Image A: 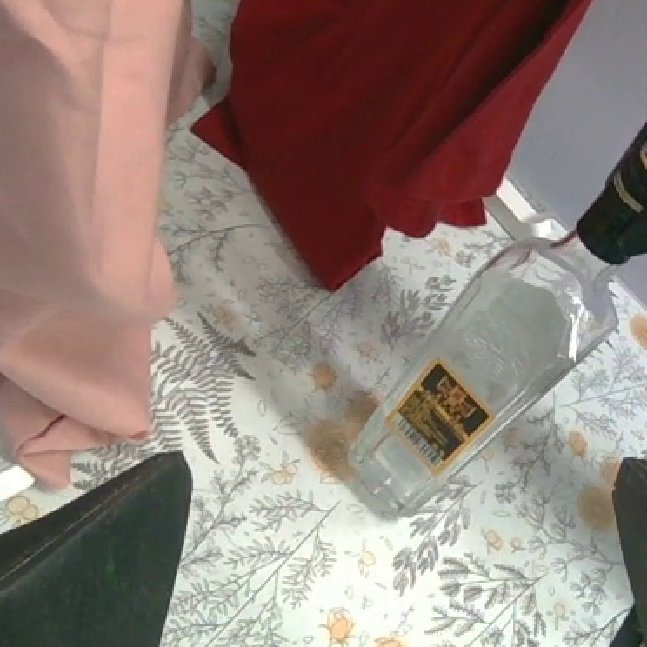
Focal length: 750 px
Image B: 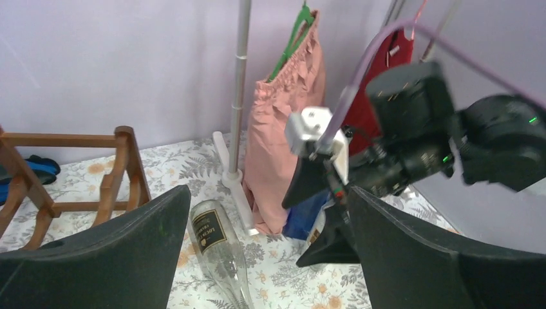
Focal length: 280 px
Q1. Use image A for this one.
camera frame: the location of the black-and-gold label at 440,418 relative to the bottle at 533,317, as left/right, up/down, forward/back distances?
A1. 43 millimetres left, 53 millimetres down, 59 millimetres forward

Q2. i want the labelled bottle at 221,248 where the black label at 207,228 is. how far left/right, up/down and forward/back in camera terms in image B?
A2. 29 millimetres left, 45 millimetres up, 4 millimetres back

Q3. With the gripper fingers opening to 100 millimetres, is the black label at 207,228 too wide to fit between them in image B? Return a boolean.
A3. false

